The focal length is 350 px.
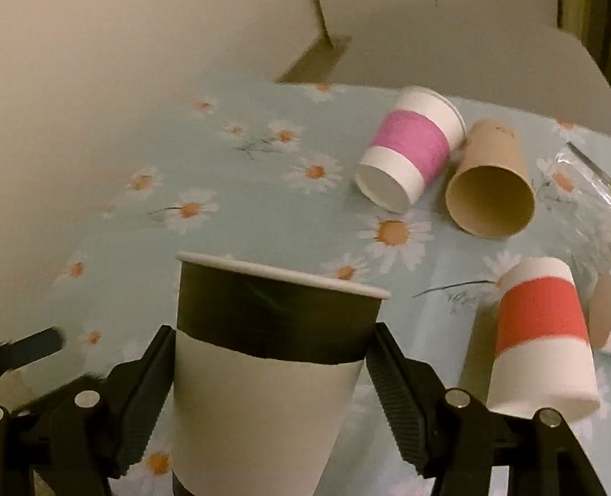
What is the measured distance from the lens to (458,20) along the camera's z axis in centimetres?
56.3

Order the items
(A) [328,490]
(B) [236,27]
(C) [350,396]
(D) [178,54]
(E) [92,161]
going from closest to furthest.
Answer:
(C) [350,396]
(A) [328,490]
(E) [92,161]
(D) [178,54]
(B) [236,27]

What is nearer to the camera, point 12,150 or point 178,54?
point 12,150

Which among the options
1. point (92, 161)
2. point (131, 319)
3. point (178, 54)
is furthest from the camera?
point (178, 54)

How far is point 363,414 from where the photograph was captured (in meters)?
0.201

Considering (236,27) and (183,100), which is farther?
(236,27)

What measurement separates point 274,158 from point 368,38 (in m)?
0.402

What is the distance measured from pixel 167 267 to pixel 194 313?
0.233 meters

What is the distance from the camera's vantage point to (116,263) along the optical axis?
0.325m

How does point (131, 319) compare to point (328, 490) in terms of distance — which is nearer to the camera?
point (328, 490)

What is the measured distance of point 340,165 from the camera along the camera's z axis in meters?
0.331

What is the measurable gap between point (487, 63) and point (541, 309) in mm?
474

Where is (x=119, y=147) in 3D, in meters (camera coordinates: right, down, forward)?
(-0.409, -0.226, 0.672)

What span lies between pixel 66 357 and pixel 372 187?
0.326m

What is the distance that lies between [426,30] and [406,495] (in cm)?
70.7

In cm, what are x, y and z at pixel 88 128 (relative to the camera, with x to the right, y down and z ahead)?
(-44.2, -24.8, 58.3)

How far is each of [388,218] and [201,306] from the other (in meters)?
0.219

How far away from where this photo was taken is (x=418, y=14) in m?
0.606

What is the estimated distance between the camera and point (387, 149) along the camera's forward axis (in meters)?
0.250

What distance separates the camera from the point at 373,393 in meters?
0.208

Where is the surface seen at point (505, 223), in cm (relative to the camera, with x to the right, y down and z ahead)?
(15.7, -1.9, 23.8)

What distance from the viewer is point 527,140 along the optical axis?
0.965 ft

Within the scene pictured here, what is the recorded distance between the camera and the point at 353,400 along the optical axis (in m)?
0.207
